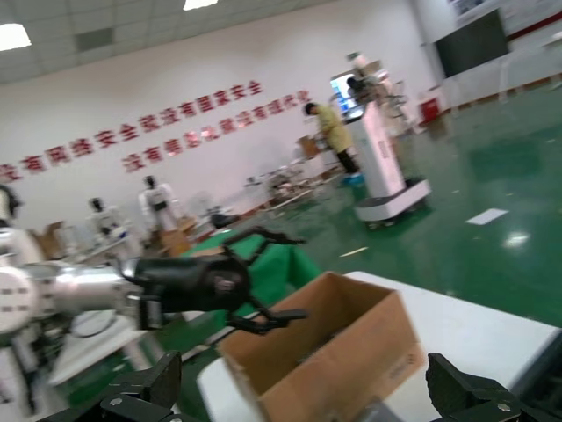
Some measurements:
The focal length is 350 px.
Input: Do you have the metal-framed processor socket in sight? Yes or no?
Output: No.
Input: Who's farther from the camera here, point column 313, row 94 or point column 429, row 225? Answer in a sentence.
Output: Between point column 313, row 94 and point column 429, row 225, the greater distance from the camera belongs to point column 313, row 94.
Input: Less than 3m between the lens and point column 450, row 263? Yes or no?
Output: Yes.
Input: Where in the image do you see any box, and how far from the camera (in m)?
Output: column 325, row 352, 0.57m
